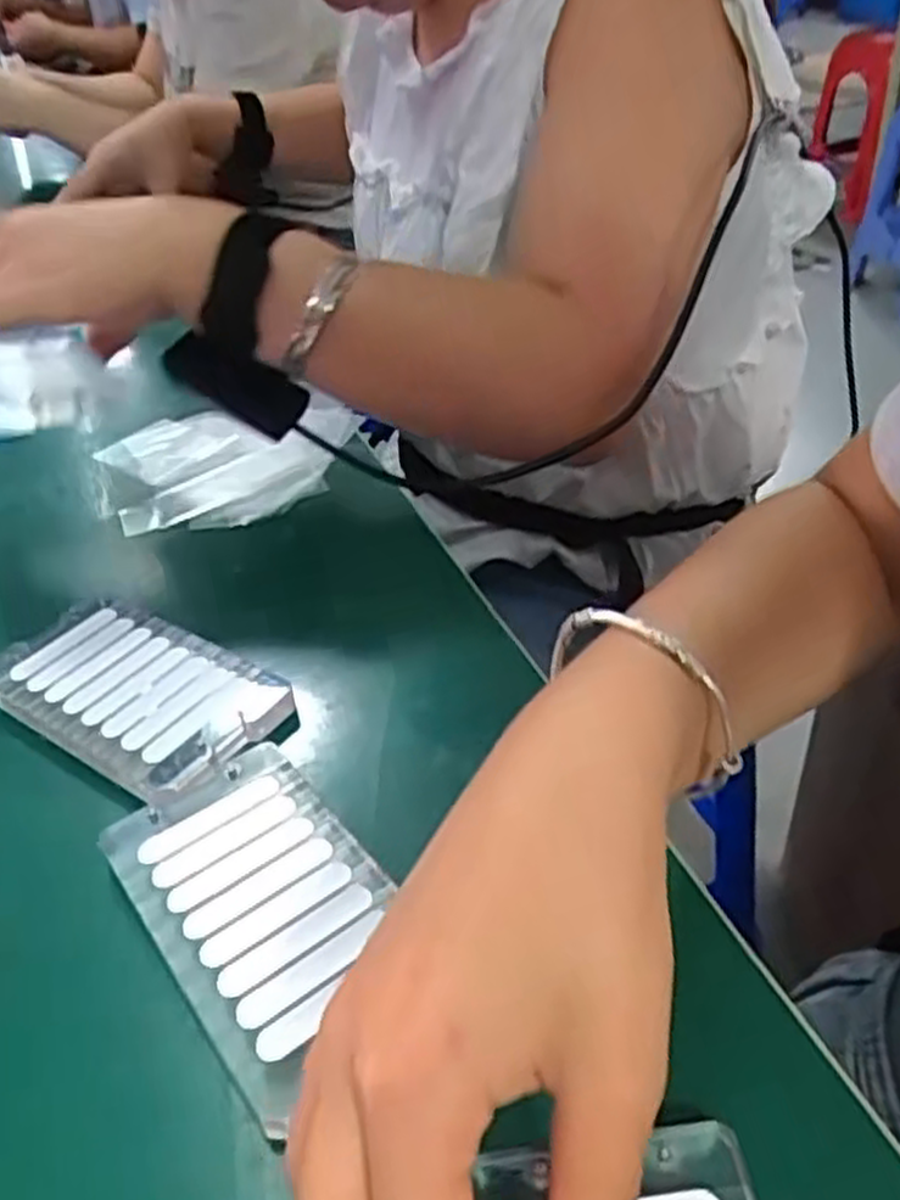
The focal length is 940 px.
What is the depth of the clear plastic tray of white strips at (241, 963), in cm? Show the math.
Opposite edges: (105, 829), (284, 1142)
Actual size ≈ 11.6 cm
Size in pixels = √((284 - 105)² + (1142 - 829)²) = 361 px
Depth = focal length × actual size / size in pixels = 940 × 11.6 / 361 = 30.2 cm
